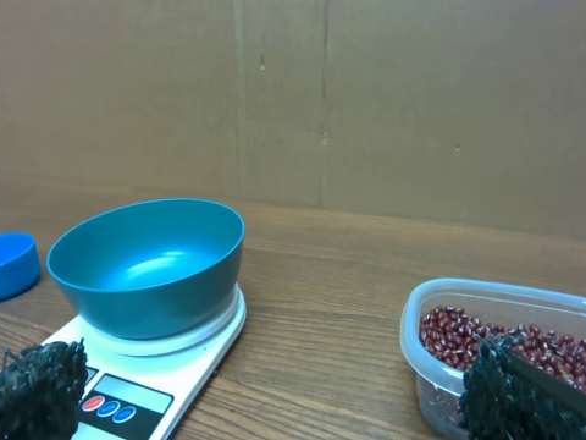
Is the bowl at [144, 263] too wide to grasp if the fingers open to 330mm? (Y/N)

N

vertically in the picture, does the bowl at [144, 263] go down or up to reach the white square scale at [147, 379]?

down

